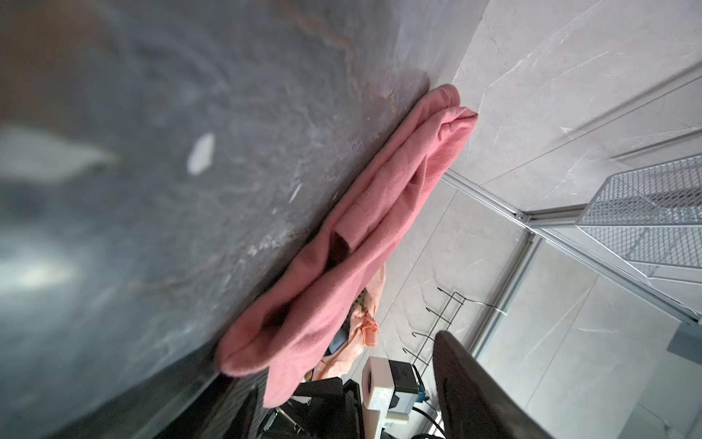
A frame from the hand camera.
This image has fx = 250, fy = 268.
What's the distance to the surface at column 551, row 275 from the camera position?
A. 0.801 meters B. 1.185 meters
A
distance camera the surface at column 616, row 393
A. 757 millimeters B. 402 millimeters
A
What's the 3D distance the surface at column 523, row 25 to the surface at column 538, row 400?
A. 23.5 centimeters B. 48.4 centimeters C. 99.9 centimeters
C
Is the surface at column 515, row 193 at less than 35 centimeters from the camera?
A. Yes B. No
B
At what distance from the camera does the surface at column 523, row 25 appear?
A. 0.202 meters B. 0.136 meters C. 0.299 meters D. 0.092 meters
C
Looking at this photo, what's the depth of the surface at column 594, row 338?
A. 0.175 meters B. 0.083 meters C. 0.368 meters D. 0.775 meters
D
